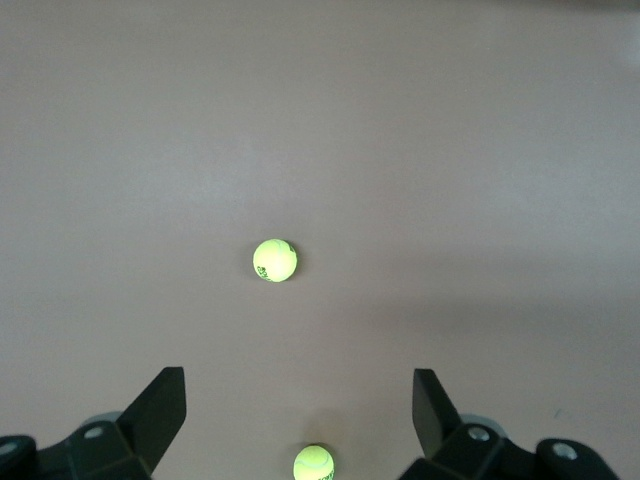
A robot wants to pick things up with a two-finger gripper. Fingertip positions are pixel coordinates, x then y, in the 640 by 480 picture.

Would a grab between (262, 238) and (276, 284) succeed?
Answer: Yes

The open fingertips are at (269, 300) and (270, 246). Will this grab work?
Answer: No

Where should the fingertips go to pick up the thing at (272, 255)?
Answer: [[259, 238], [293, 280]]

